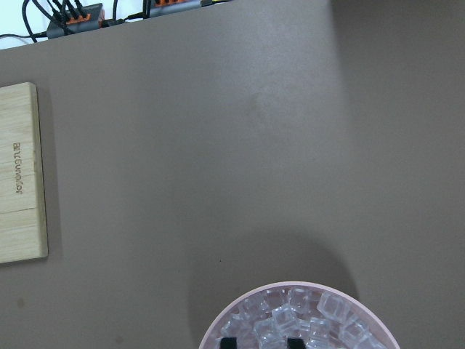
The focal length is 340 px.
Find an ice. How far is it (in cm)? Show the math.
Location: (333, 307)
Edge pixels: (319, 301), (347, 312)
Size in pixels = sqrt((347 - 319)**2 + (312 - 301)**2) = 30 px
Real size ~ 2.8 cm
Depth = focal length * real size / size in pixels = 340 * 2.8 / 30 = 31.7 cm
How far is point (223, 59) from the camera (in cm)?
45.2
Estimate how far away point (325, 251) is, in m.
0.406
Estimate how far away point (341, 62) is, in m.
0.434
